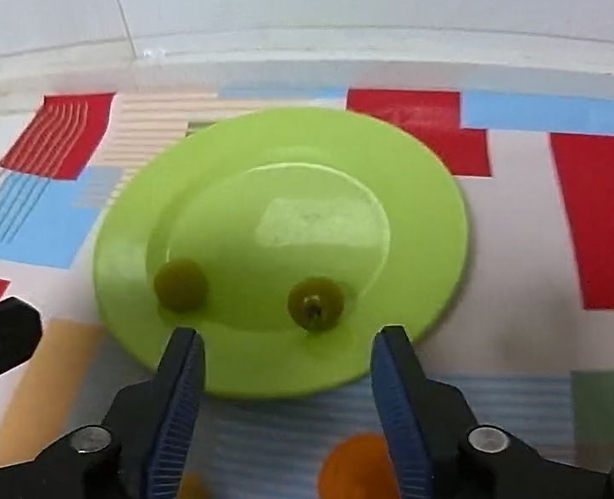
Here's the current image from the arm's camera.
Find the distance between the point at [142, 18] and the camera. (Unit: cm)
38.8cm
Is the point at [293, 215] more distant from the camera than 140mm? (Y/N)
Y
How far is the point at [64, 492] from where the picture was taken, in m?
0.065m
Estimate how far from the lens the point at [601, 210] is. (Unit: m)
0.299m
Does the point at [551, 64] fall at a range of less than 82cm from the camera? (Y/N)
Y
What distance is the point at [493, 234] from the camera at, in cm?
29.9cm
